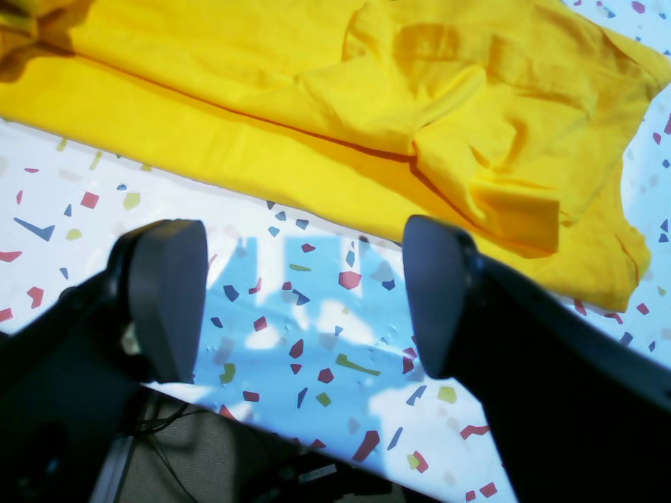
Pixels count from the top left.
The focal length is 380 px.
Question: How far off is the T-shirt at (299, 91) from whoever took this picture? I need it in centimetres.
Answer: 23.3 cm

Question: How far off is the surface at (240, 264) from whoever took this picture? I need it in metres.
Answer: 0.239 m

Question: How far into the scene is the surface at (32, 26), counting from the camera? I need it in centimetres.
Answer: 21.8 cm

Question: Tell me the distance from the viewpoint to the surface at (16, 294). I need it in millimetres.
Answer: 203 mm

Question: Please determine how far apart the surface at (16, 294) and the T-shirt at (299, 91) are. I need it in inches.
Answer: 8.1 in

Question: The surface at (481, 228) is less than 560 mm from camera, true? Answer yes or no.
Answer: yes

